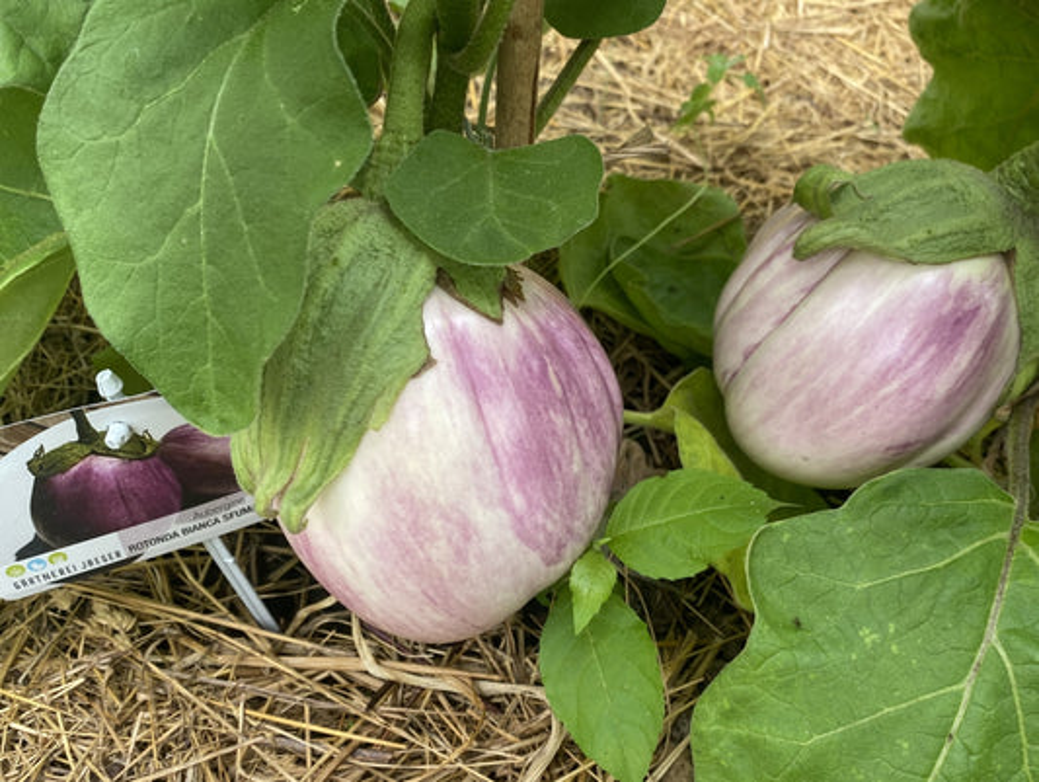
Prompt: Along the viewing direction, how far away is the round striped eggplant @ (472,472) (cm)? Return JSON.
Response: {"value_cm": 53.8}

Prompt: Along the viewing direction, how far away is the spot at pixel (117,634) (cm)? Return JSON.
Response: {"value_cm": 65.1}

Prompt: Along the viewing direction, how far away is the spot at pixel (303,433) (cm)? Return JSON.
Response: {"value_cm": 53.4}

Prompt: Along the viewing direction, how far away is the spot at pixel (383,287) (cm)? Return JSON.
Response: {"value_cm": 53.0}

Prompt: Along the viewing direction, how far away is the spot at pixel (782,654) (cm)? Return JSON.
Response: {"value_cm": 56.5}

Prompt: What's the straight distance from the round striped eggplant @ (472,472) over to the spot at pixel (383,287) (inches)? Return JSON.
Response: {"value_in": 2.5}

